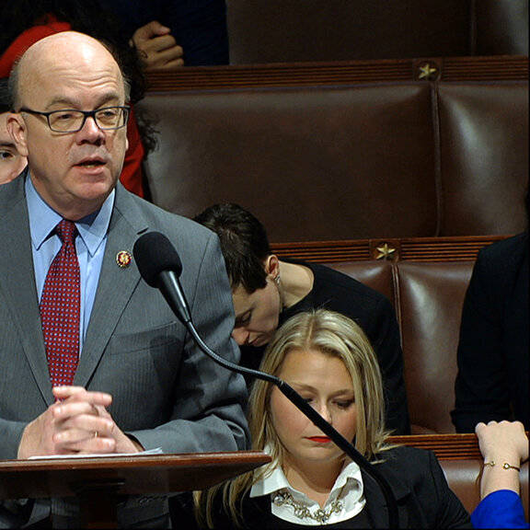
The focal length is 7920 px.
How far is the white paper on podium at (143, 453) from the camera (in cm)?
955.3
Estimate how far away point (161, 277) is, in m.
9.768
